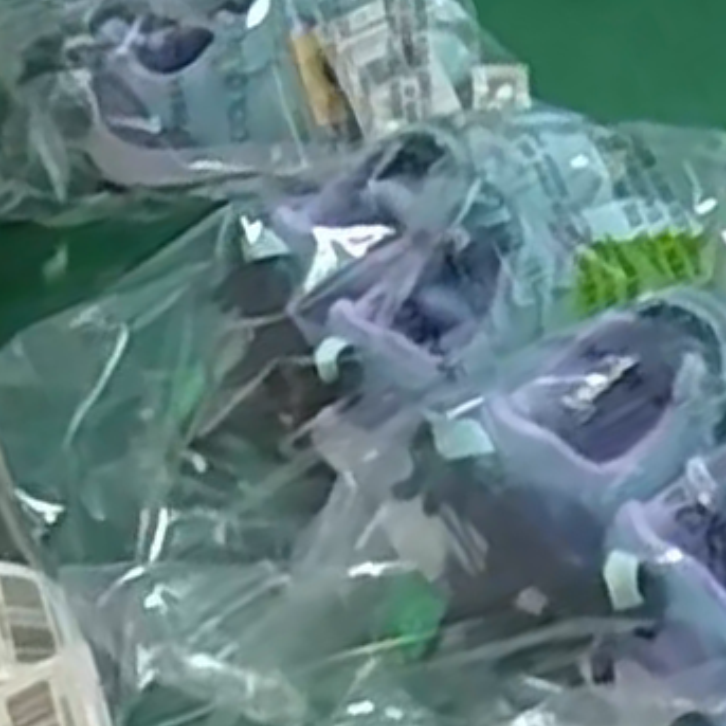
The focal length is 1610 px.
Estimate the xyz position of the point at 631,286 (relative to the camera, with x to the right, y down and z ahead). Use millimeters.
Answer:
(91, -26, 555)

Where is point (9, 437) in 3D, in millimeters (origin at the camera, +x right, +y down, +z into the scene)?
(-119, 25, 537)

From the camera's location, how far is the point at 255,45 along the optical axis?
0.708m

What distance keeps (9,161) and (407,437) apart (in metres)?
0.252

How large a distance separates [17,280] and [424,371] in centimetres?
24.8

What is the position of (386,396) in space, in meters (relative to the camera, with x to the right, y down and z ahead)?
(0.007, 0.011, 0.536)

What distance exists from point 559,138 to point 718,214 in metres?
0.062

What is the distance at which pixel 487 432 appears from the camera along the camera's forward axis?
19.73 inches

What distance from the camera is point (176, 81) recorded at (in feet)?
2.326

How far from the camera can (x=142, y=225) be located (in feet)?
2.376

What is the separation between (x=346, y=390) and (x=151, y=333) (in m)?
0.093

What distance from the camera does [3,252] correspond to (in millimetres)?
704

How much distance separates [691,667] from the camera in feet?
1.446

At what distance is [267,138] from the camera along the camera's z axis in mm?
729

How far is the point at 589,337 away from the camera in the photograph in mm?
526

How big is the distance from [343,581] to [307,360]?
0.263 feet

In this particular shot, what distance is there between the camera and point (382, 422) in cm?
53.3
